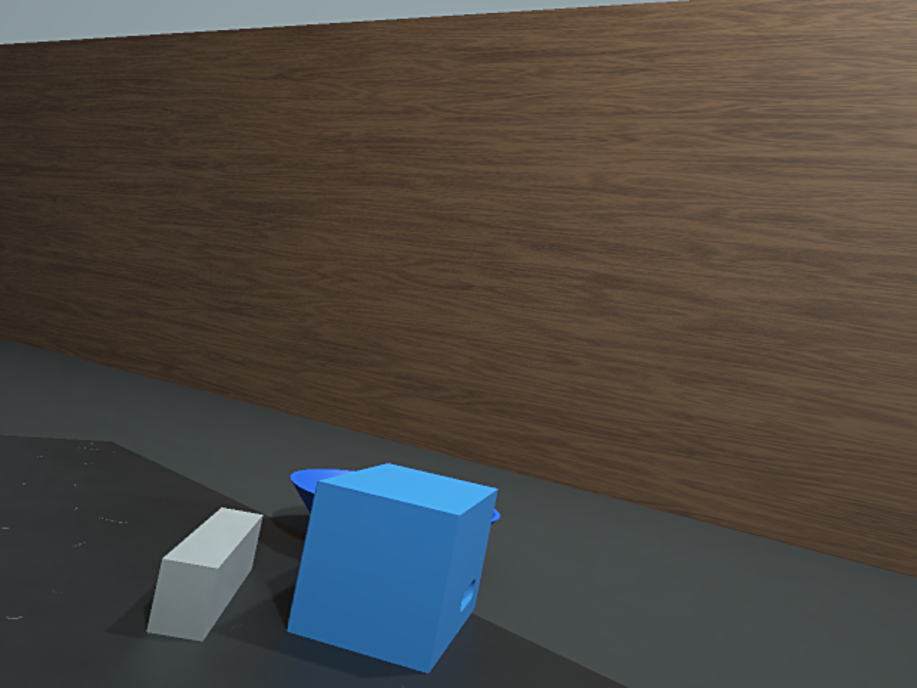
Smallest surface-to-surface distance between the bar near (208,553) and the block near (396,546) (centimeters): 2.1
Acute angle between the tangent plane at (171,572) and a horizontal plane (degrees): 90
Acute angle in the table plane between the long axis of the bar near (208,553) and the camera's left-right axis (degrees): 85
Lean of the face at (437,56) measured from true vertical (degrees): 0
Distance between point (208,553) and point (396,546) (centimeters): 5.7
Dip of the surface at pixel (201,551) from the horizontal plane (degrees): 0
